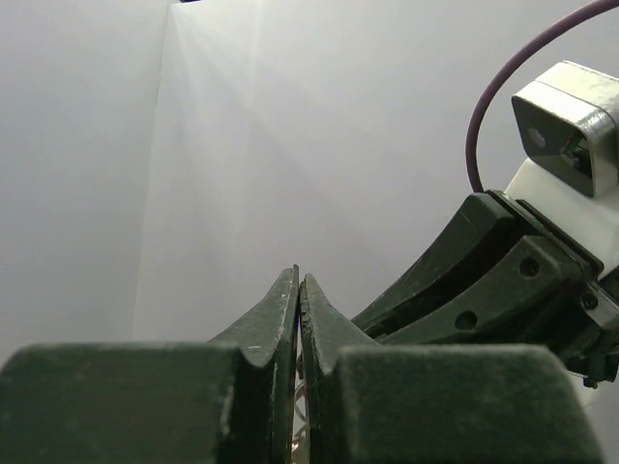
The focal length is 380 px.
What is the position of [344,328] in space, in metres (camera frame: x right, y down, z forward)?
(0.010, 0.022, 0.090)

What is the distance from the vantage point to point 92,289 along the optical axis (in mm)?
773

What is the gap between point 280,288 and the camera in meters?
0.121

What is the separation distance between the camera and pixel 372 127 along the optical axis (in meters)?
0.732

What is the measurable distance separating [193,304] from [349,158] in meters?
0.466

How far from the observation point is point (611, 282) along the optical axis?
14.6 cm

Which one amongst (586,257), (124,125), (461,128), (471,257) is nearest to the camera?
(586,257)

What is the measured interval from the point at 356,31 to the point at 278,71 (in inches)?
6.83

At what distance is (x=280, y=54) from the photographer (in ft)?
2.568

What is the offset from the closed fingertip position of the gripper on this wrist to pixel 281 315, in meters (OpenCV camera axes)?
(-0.003, 0.002, -0.051)

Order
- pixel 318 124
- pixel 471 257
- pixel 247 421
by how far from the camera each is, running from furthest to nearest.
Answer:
pixel 318 124 → pixel 471 257 → pixel 247 421

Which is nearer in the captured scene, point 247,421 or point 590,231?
point 247,421

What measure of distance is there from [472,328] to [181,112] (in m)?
0.838

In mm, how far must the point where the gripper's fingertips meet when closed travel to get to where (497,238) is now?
93

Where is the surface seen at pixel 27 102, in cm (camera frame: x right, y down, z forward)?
(-45.1, -21.6, 61.4)

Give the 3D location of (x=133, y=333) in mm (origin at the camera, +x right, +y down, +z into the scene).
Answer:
(-402, 237, 899)

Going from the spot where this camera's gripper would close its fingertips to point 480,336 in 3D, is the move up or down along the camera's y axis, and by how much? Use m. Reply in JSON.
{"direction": "down", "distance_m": 0.025}

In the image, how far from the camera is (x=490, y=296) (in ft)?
0.508

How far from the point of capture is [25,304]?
641mm

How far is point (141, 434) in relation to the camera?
0.029 meters

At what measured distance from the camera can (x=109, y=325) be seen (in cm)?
83.0

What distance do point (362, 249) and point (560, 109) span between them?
2.010ft

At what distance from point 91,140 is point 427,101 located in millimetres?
650

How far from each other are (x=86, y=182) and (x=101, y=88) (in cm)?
19.0

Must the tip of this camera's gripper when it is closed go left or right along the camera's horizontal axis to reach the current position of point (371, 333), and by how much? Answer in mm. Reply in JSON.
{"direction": "right", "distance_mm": 35}

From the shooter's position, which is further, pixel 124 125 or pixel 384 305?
pixel 124 125
